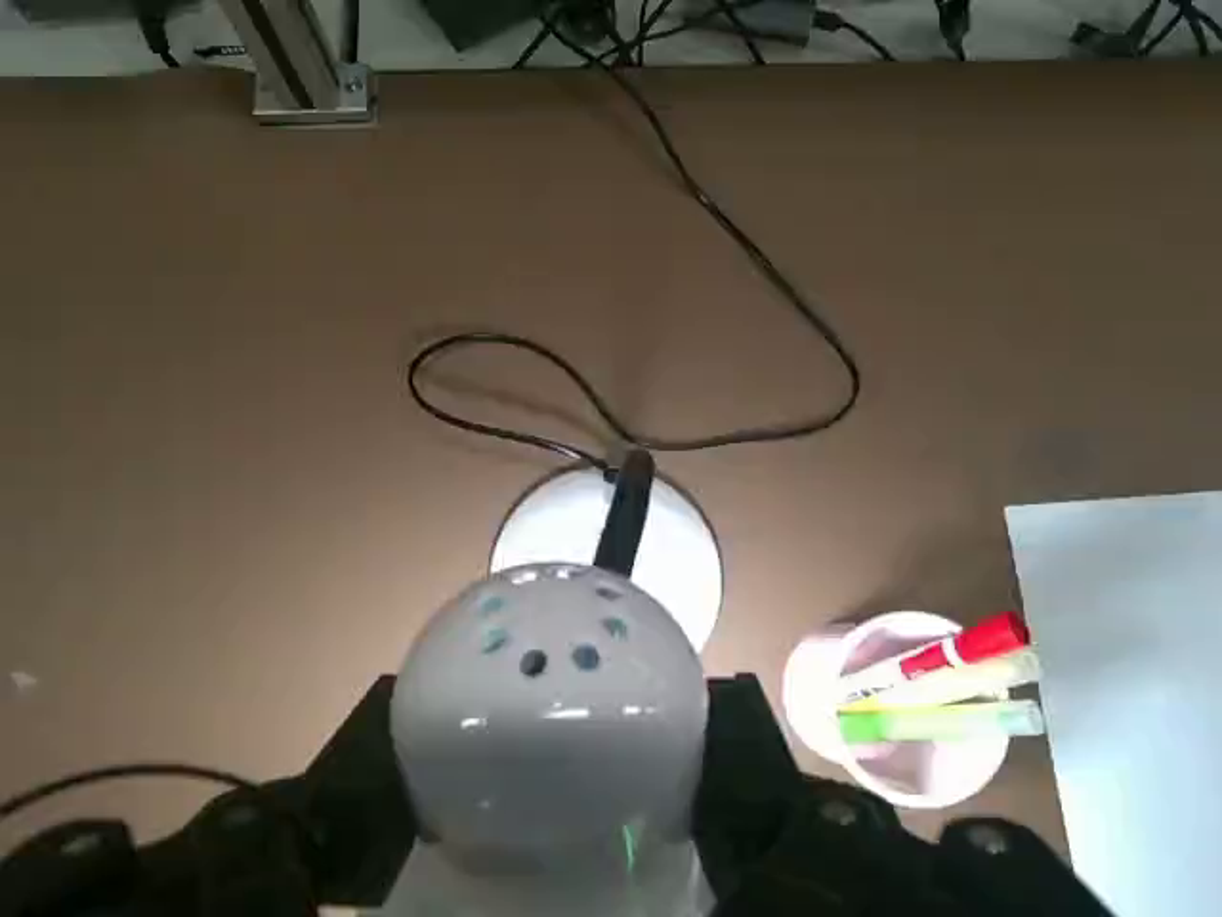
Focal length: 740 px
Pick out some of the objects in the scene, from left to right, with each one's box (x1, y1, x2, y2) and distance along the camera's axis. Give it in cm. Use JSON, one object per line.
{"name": "black power cable", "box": [0, 762, 260, 821], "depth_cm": 41.2}
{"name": "metal profile post", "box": [220, 0, 376, 126], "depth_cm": 48.6}
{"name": "white cup", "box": [783, 611, 1008, 808], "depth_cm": 37.8}
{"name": "green highlighter", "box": [838, 699, 1044, 745], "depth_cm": 33.5}
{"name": "red marker", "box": [838, 611, 1029, 705], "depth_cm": 32.7}
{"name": "yellow highlighter", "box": [840, 648, 1041, 713], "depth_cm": 34.3}
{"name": "white sheet", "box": [1006, 493, 1222, 917], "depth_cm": 46.1}

